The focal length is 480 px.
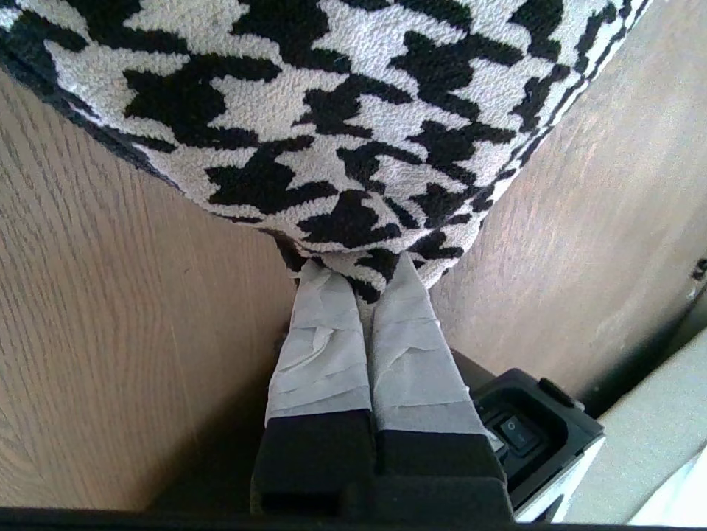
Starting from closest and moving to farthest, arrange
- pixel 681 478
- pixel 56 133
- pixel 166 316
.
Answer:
pixel 56 133 → pixel 166 316 → pixel 681 478

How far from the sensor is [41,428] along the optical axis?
1.299 feet

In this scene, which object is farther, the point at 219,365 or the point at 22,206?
the point at 219,365

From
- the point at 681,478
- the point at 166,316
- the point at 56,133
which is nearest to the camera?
the point at 56,133

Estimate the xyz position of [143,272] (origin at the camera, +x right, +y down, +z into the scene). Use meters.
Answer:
(-0.174, 0.006, 0.383)

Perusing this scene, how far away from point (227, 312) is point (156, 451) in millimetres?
189

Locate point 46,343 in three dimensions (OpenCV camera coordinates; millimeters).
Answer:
(-244, 62, 358)

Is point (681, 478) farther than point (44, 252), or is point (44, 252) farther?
point (681, 478)

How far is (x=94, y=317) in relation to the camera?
375 mm

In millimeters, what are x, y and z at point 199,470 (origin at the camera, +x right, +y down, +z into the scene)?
(-186, 247, 557)

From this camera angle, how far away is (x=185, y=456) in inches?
21.51

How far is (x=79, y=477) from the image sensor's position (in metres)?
0.46

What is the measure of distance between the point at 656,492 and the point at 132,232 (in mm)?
1627

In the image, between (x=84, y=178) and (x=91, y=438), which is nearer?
(x=84, y=178)

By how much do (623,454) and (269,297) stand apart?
145.8 cm

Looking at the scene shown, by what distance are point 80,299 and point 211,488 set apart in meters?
0.30

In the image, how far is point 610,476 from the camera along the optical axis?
4.816ft

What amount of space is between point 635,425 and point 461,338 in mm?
1056

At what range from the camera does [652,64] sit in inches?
29.40

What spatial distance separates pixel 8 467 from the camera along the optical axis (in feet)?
1.30

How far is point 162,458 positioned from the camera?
52.3 cm

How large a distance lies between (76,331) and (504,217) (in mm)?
587

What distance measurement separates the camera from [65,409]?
0.40 meters
